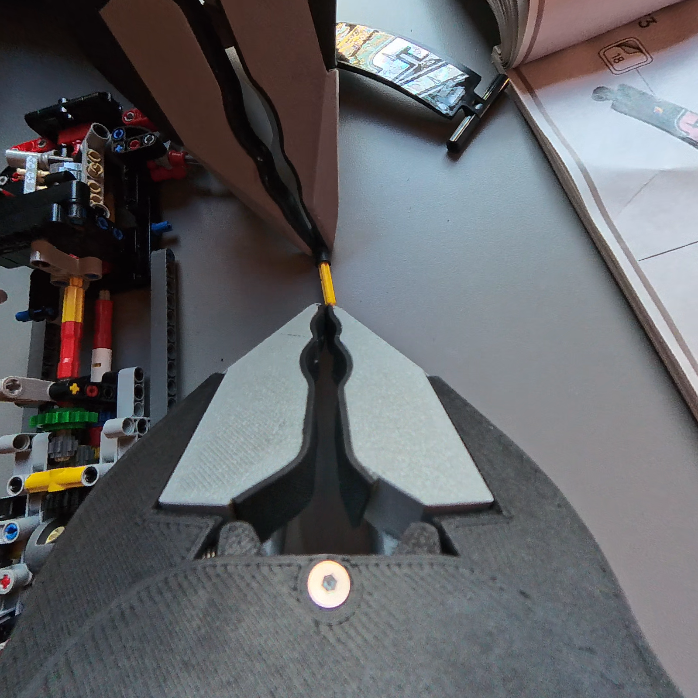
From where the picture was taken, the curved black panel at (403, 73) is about 6.2 inches away.
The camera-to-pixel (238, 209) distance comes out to 6.8 inches.
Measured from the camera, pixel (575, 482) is 5.1 inches away.
